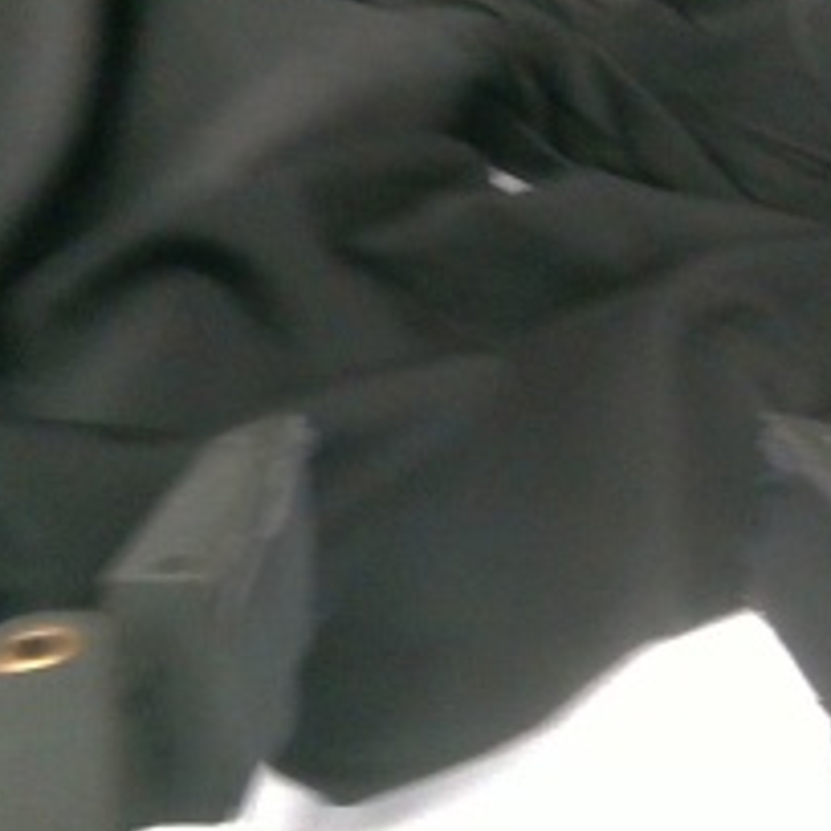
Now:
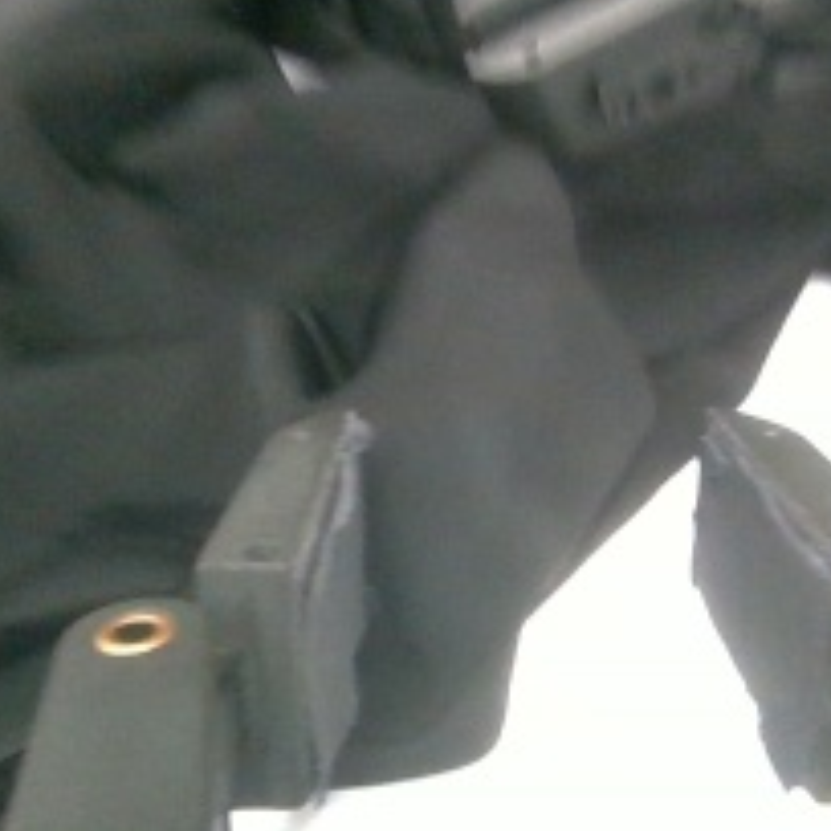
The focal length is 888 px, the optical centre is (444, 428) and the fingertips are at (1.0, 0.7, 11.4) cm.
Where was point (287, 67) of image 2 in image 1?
[501, 167]
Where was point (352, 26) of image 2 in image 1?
[552, 140]
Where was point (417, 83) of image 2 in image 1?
[612, 187]
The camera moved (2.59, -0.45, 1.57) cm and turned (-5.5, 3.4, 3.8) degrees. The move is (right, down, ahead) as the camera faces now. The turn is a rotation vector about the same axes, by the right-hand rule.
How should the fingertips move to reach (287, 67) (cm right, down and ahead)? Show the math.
Match in image 1: (501, 167)
Lens distortion: small
Corrected for the turn = (501, 167) rotated by (5.5, -3.4, -3.8) degrees = (428, 70)
Shift in x = 428 - 287 = 141 px
Pixels from centre = 428 - 444 = -16 px
Depth = (focal length * move right - pixels from centre * move ahead) / shift = (888 * 2.59 - (-16) * 1.57) / 141 = (2299.92 - (-25.12)) / 141 = 2325.04 / 141 = 16.5 cm
Right of the camera = (x - centre x) * depth / focal length = (287 - 444) * 16.5 / 888 = -2.9 cm
Down from the camera = (y - centre y) * depth / focal length = (67 - 428) * 16.5 / 888 = -6.7 cm
Offset = (right, down, depth) - fingertips = (-2.9, -6.7, 16.5) - (1.0, 0.7, 11.4) = (-3.9, -7.4, 5.1) cm
Between the fingers? no
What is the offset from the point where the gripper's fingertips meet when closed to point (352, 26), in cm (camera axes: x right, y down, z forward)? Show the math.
Match in image 1: (552, 140)
Lens distortion: small
Corrected for the turn = (552, 140) rotated by (5.5, -3.4, -3.8) degrees = (479, 39)
Shift in x = 479 - 352 = 127 px
Pixels from centre = 479 - 444 = 35 px
Depth = (focal length * move right - pixels from centre * move ahead) / shift = (888 * 2.59 - 35 * 1.57) / 127 = (2299.92 - 54.95) / 127 = 2244.97 / 127 = 17.7 cm
Right of the camera = (x - centre x) * depth / focal length = (352 - 444) * 17.7 / 888 = -1.8 cm
Down from the camera = (y - centre y) * depth / focal length = (26 - 428) * 17.7 / 888 = -8.0 cm
Offset = (right, down, depth) - fingertips = (-1.8, -8.0, 17.7) - (1.0, 0.7, 11.4) = (-2.8, -8.7, 6.3) cm
Between the fingers? no
